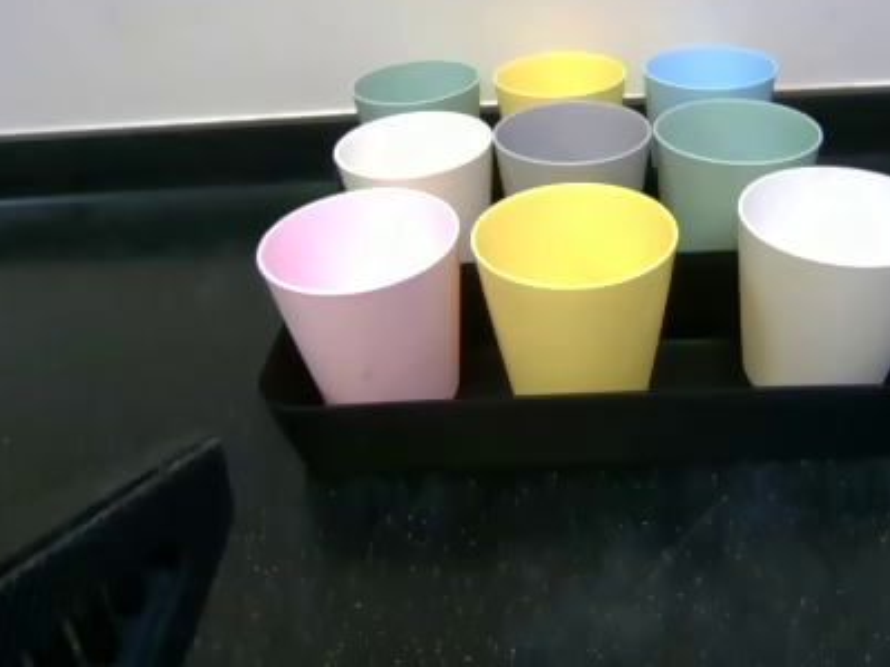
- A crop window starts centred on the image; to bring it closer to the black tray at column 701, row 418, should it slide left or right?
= right
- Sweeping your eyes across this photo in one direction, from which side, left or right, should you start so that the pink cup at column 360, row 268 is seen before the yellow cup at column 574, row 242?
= left
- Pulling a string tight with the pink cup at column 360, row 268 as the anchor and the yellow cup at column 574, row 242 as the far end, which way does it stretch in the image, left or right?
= right
